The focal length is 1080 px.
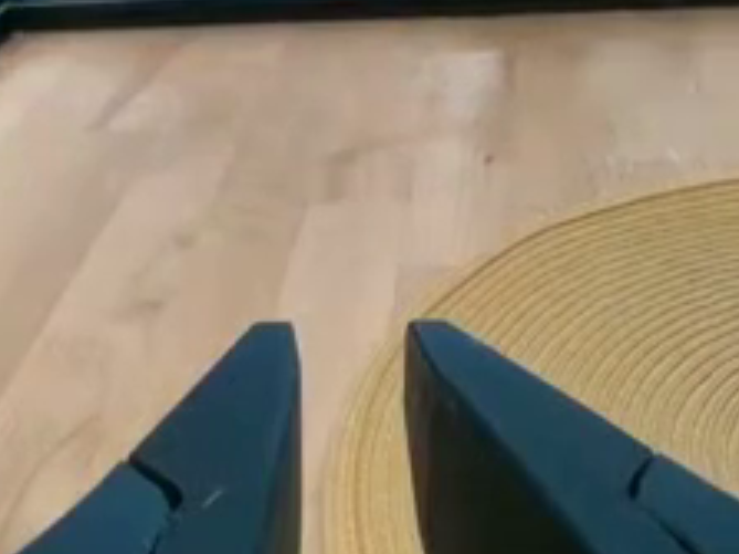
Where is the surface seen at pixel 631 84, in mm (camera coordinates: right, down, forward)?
(138, -104, 585)

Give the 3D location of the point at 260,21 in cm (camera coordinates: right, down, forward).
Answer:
(-7.4, -17.1, 70.4)

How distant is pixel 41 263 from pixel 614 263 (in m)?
0.248

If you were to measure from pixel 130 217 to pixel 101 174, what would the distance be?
0.178 feet

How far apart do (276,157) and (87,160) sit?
0.337 ft

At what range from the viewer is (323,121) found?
57.5 centimetres

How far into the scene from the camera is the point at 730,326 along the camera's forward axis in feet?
1.348

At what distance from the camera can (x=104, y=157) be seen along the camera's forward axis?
0.560 metres

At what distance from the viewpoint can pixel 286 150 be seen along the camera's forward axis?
0.553 m

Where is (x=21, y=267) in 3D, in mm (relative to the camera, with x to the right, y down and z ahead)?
(-158, -4, 475)

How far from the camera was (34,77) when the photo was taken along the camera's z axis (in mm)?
654

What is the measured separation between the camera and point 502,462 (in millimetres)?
79

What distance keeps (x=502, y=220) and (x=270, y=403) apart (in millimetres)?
405

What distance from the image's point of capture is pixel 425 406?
9.7 centimetres

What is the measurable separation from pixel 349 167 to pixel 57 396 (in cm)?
19.5

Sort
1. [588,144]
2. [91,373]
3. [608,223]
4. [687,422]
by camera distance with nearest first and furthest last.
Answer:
[687,422] < [91,373] < [608,223] < [588,144]

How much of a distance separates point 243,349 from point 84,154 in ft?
1.620

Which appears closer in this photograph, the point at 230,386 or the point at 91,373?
the point at 230,386

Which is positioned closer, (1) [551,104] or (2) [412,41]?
(1) [551,104]

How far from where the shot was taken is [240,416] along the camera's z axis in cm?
8.3

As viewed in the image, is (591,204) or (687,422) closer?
(687,422)

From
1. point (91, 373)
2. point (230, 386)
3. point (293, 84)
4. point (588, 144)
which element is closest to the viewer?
point (230, 386)

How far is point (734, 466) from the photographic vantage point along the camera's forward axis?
354mm
